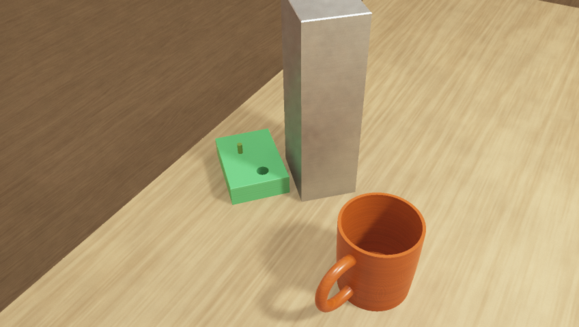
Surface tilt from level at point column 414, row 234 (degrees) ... 89 deg
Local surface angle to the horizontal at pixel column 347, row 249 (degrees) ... 90 deg
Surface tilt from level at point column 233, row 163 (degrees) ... 0 deg
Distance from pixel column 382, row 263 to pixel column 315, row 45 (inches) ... 7 inches
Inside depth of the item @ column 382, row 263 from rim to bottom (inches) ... 3 inches
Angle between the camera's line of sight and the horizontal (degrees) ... 41 deg
